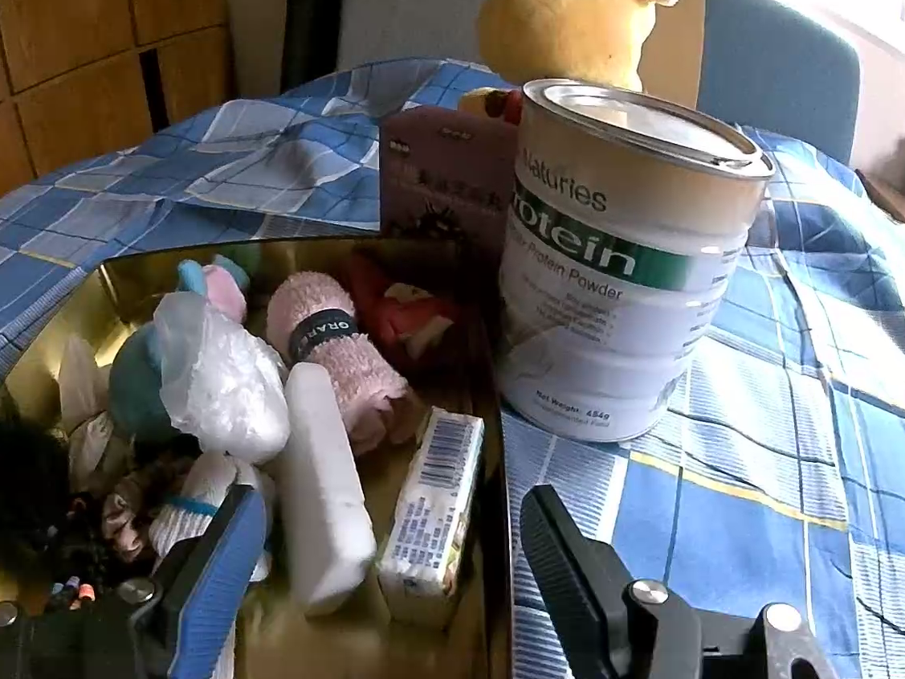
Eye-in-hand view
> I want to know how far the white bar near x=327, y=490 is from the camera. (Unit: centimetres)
Somewhere near 17.0 cm.
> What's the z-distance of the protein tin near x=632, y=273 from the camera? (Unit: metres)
About 0.182 m from the camera.
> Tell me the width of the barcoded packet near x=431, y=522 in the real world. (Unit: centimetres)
About 2.6 cm across.
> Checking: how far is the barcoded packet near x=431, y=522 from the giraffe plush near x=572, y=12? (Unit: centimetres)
My estimate is 26.0 cm.
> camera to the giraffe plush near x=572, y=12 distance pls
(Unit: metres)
That's 0.204 m.
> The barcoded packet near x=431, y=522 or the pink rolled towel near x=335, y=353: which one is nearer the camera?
The barcoded packet is the nearer one.
